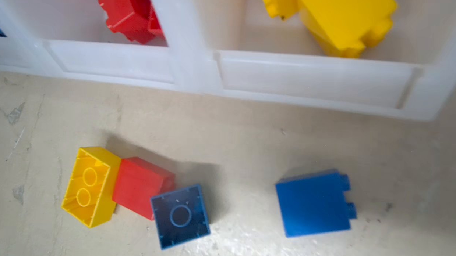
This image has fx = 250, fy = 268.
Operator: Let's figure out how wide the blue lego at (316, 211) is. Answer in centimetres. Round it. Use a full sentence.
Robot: The real-world width of the blue lego at (316, 211) is close to 4 cm.
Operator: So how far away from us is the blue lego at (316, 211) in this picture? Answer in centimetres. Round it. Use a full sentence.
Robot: The z-distance from the camera to the blue lego at (316, 211) is 15 cm.
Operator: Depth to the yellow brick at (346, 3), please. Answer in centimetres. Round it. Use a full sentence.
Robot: The yellow brick at (346, 3) has a depth from the camera of 12 cm.
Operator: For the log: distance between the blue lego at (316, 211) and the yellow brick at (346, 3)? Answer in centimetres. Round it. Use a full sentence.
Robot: The real-world distance between the blue lego at (316, 211) and the yellow brick at (346, 3) is approximately 11 cm.
